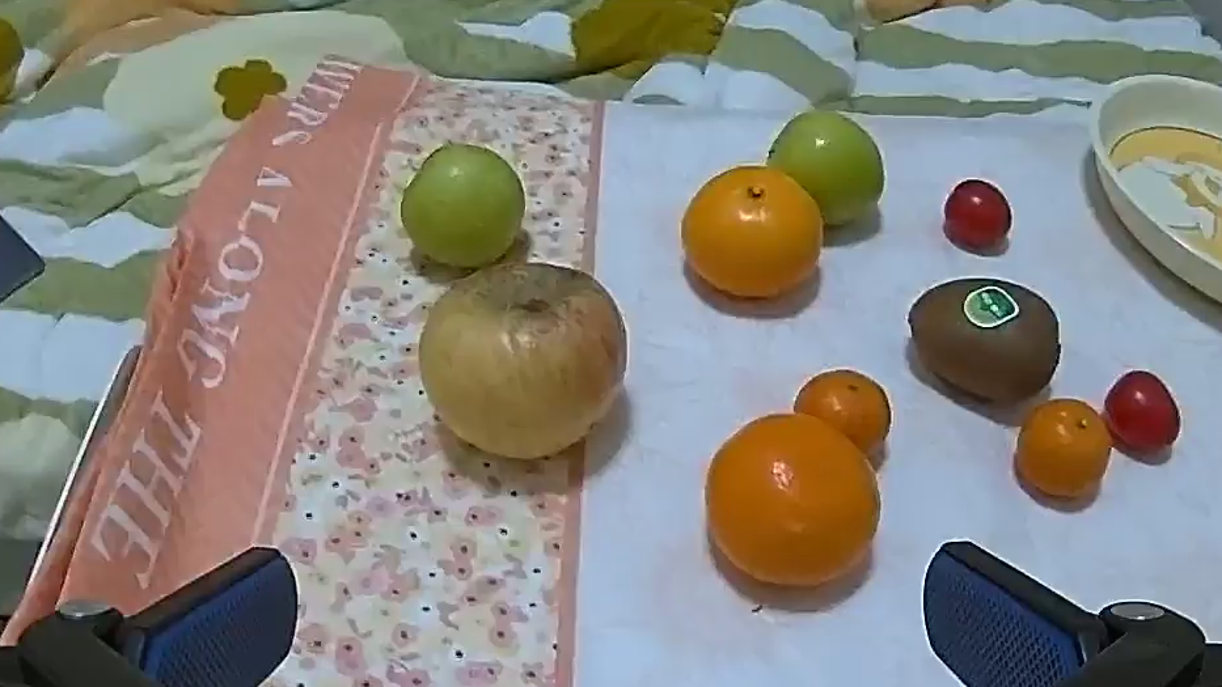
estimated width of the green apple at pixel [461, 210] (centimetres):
5.0
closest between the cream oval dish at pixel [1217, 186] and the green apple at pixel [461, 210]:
green apple
